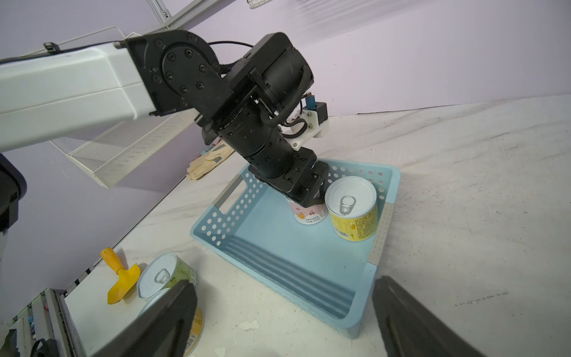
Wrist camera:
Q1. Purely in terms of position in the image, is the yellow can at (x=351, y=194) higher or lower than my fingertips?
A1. In the image, the yellow can at (x=351, y=194) appears higher than the fingertips.

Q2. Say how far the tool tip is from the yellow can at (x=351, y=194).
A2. Estimated at 23.7 cm.

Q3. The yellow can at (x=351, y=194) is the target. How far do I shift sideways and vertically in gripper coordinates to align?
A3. In the gripper's own frame, pointing the fingers straight at the yellow can at (x=351, y=194) calls for a shift of 10.5 cm to the right and 7.4 cm down.

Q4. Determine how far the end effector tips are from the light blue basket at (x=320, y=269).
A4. approx 23.5 cm

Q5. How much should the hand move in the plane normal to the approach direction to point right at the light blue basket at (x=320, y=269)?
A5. It's 5.6 cm to the right and 17.1 cm down.

